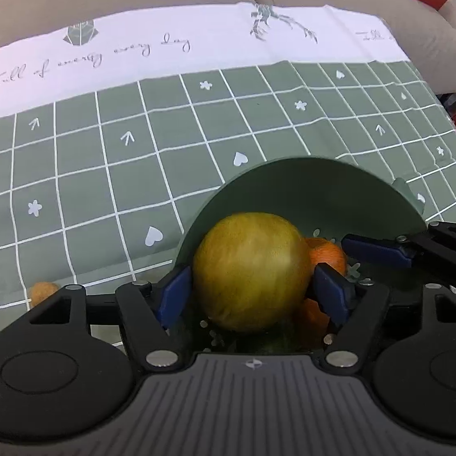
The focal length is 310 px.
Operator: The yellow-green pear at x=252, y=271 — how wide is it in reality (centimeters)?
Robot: 5.6 centimeters
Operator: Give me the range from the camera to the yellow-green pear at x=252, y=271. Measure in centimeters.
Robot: 12.7 centimeters
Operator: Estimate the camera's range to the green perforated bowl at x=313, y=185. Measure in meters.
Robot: 0.215 meters
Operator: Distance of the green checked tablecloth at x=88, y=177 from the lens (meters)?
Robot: 0.237 meters
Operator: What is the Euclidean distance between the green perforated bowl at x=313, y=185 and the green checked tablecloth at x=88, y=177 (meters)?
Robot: 0.187 meters
